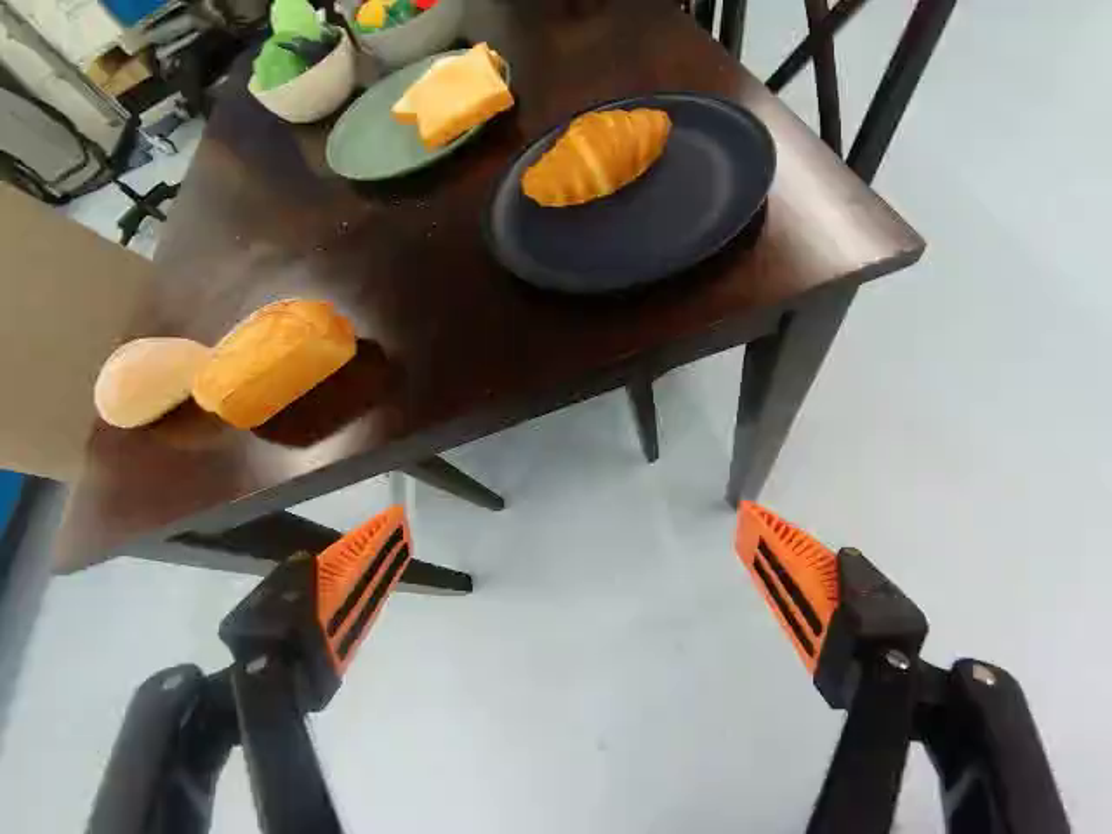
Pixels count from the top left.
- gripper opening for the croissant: 69 mm
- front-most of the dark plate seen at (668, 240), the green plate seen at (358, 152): the dark plate
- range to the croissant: 357 mm
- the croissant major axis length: 119 mm
